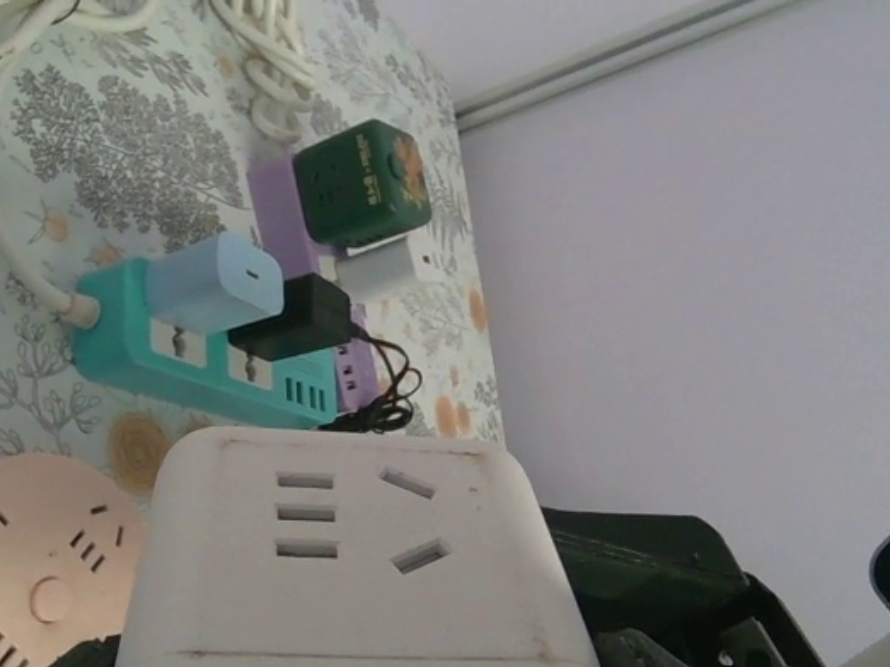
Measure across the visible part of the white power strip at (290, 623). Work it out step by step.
Real span ≈ 5.4 cm
Edge pixels: (128, 623), (582, 623)
Span in pixels = 582 - 128 = 454 px
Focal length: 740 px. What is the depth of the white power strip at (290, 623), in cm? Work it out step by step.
Depth = focal length · real span / span in pixels = 740 · 5.4 / 454 = 8.8 cm
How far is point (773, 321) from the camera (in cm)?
69.2
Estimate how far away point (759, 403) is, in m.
0.692
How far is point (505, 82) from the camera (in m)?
0.830
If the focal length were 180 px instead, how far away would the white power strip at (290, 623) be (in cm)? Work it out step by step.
Depth = focal length · real span / span in pixels = 180 · 5.4 / 454 = 2.1 cm
